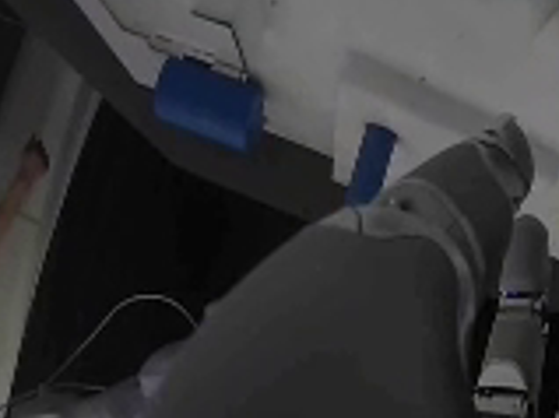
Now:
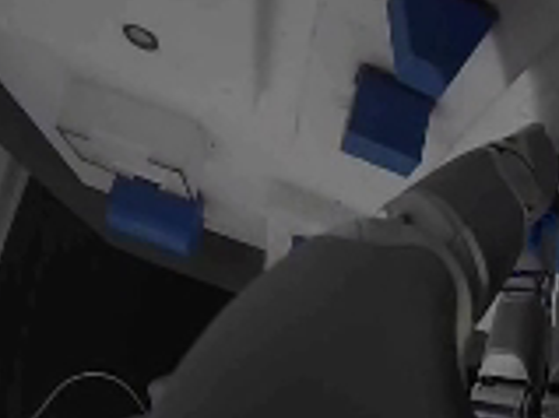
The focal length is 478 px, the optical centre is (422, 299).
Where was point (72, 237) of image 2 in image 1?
[139, 165]
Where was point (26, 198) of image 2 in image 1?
[94, 128]
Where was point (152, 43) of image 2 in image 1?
out of view
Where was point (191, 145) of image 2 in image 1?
out of view
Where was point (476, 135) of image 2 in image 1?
out of view
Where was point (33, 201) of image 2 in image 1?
[101, 131]
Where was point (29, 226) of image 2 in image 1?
[97, 155]
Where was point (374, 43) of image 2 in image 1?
out of view
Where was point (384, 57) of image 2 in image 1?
out of view
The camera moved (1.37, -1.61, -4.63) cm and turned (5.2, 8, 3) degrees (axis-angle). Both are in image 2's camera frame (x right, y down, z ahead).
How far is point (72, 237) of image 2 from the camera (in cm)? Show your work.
Same point in image 1: (139, 165)
Lens distortion: too large to triangulate
Estimated depth ≈ 144.7 cm
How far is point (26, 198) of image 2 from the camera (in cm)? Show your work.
Same point in image 1: (94, 128)
Lens distortion: too large to triangulate
Estimated depth ≈ 154.6 cm
